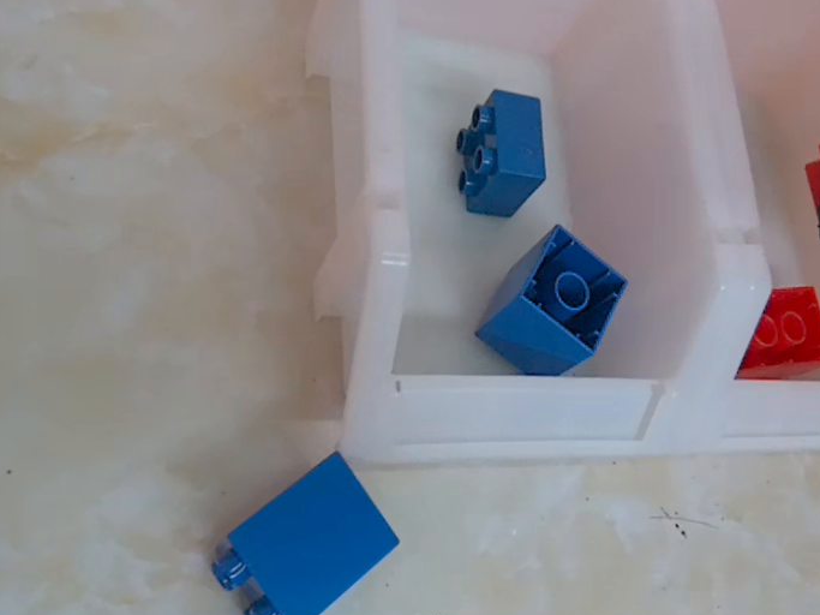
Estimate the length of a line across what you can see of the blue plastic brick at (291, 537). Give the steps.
Real size ≈ 3.2 cm
Edges: (267, 505), (338, 598)
Size in pixels = √((338 - 267)² + (598 - 505)²) = 117 px
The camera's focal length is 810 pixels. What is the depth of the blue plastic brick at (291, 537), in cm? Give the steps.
Depth = focal length · real size / size in pixels = 810 · 3.2 / 117 = 22.2 cm
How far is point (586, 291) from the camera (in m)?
0.274
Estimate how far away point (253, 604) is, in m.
0.228
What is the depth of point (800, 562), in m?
0.332
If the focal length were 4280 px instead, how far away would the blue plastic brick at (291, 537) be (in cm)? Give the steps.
Depth = focal length · real size / size in pixels = 4280 · 3.2 / 117 = 117.1 cm
